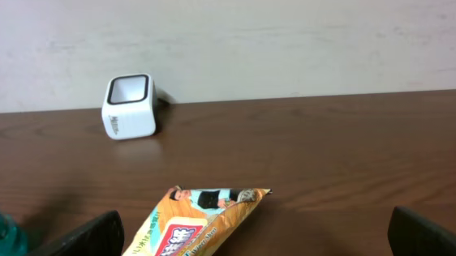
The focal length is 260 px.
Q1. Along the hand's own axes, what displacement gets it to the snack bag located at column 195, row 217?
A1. It's 2.2 inches left, 4.0 inches down and 4.9 inches forward in the gripper's frame.

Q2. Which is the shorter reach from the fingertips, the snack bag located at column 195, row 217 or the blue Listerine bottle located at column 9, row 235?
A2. The snack bag — that one's closer.

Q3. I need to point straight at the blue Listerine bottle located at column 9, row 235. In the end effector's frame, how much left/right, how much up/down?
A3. You'd move 9.5 inches left and 4.9 inches down.

